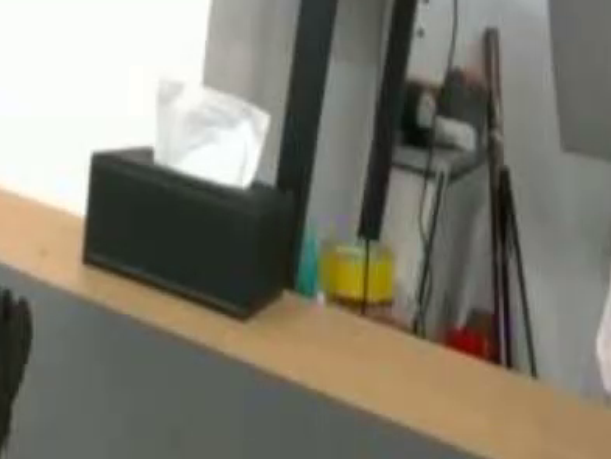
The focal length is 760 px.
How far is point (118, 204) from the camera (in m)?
0.822
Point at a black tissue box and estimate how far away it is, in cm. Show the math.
Location: (210, 243)
Edges: (88, 200), (290, 263)
Size in the image = sqrt((290 - 88)^2 + (263 - 200)^2) = 212 px
True size: about 23.1 cm
Distance = focal length * true size / size in the image = 760 * 23.1 / 212 = 82.8 cm
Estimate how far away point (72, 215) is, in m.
1.001
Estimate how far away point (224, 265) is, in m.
0.793
